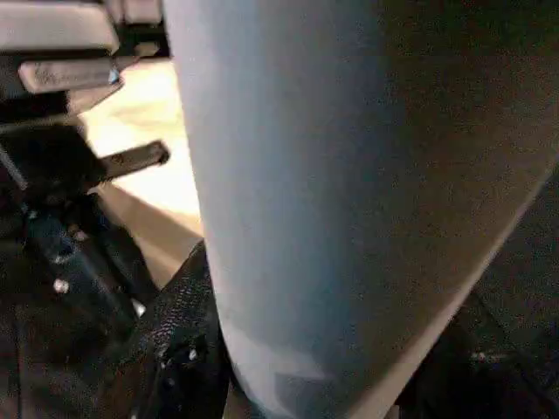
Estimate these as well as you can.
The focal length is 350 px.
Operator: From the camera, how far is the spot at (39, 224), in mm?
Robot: 188
